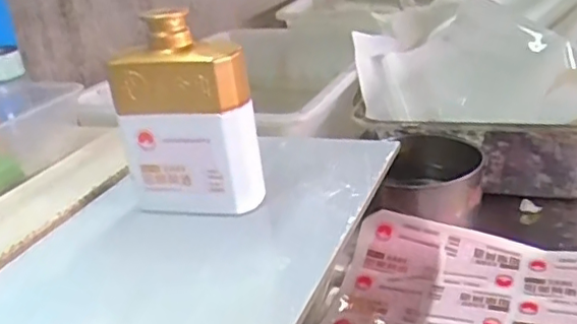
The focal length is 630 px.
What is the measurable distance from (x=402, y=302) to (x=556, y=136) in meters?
0.251

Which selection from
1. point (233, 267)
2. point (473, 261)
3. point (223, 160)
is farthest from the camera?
point (473, 261)

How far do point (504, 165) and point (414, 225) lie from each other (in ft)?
0.503

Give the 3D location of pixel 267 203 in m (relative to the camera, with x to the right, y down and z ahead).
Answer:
(-0.018, 0.036, 0.536)

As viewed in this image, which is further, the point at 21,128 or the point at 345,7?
the point at 345,7

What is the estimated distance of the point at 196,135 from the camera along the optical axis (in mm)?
498

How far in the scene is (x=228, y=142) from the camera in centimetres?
49.6

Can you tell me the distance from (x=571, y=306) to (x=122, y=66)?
0.431 metres

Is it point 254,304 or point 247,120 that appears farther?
point 254,304

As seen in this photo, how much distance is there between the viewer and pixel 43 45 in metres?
0.828

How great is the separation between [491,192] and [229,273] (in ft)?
1.159

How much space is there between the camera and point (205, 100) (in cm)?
48.6

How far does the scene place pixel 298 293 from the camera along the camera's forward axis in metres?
0.556

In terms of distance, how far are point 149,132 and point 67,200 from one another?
0.383ft

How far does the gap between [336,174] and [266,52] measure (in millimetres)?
665

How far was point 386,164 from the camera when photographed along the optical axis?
0.590 m

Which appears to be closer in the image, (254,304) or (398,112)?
(254,304)

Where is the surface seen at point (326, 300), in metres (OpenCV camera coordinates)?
(0.037, 0.134, 0.606)

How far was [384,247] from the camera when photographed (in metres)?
0.639

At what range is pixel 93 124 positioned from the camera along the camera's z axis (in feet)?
2.305

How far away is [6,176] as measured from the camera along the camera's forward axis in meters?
0.605

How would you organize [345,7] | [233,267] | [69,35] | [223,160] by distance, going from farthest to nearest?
[345,7] > [69,35] > [233,267] > [223,160]

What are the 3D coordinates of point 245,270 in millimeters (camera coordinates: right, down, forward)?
(-38, 96, 553)
